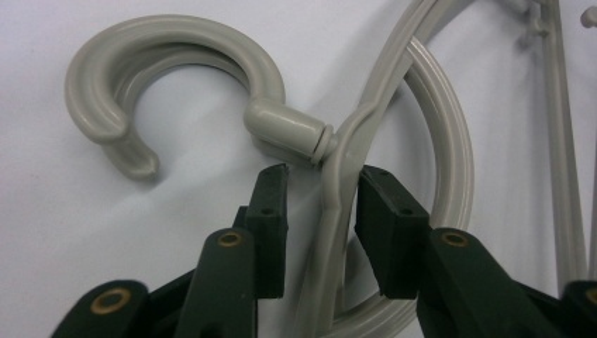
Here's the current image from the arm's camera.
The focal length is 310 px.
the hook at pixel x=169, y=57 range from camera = 4.5 inches.
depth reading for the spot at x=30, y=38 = 4.4 inches.
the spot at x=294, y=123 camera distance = 3.9 inches.
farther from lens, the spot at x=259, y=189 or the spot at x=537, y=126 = The spot at x=537, y=126.
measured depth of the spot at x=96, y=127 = 3.5 inches.
